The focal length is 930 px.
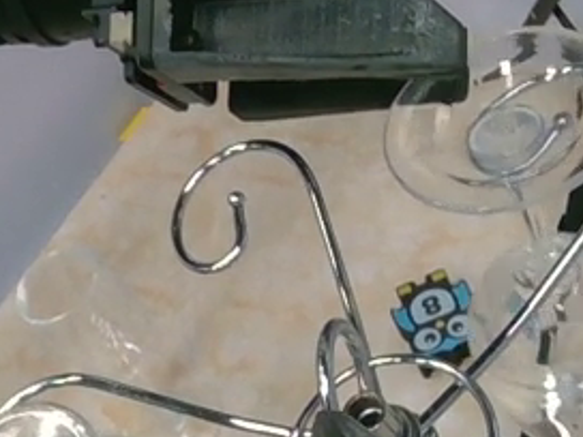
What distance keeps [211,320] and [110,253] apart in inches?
5.80

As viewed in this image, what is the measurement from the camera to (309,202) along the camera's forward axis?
0.78 meters

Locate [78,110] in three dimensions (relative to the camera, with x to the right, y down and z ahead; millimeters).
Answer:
(-221, -111, 948)

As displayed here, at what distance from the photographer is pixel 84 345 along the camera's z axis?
2.513ft

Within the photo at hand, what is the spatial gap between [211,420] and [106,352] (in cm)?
12.7

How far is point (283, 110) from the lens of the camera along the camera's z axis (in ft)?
1.03

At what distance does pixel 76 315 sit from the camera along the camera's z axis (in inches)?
31.19

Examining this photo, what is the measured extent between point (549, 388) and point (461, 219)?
165mm

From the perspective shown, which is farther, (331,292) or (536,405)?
(331,292)

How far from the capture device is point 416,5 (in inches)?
10.17

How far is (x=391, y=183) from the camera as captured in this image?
2.508 feet

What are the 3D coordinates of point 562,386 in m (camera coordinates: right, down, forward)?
(0.167, 0.107, 0.600)

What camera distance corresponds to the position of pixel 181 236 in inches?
31.90

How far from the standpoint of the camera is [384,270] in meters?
0.71

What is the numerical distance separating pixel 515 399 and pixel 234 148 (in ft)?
1.04

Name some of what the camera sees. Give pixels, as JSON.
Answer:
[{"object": "wine glass", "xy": [513, 129]}]
